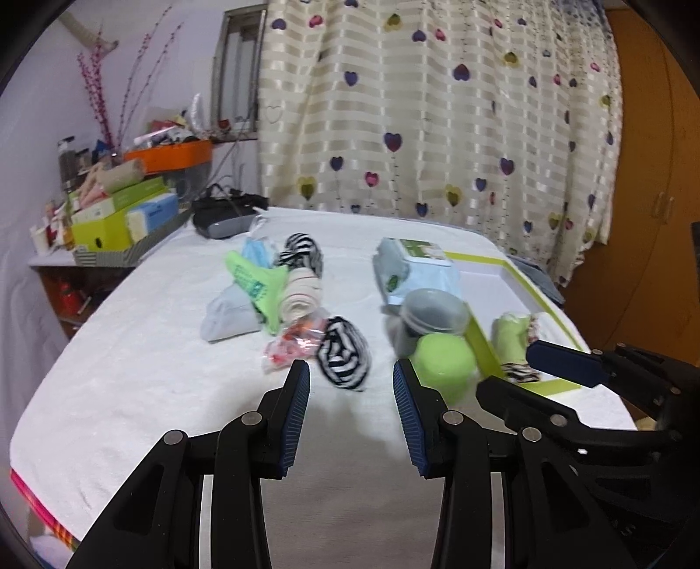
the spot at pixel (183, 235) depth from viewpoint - 50.7 cm.
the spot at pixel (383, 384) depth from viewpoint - 24.7 cm.
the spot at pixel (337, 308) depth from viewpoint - 34.1 cm.
